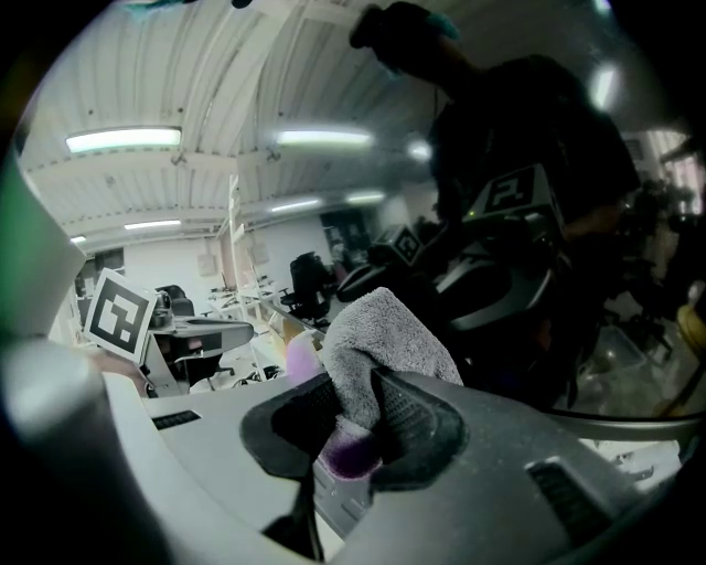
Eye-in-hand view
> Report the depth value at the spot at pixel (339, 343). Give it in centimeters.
Around 8.9 centimeters
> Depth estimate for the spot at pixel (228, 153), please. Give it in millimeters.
Around 1777 millimeters
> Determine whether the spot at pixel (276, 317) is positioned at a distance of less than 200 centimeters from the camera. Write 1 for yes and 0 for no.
1
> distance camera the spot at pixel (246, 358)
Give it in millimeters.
Around 2180 millimeters
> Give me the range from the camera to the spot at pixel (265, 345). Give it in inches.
Around 46.6 inches
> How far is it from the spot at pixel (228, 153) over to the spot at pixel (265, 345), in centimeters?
Around 283.5 centimeters
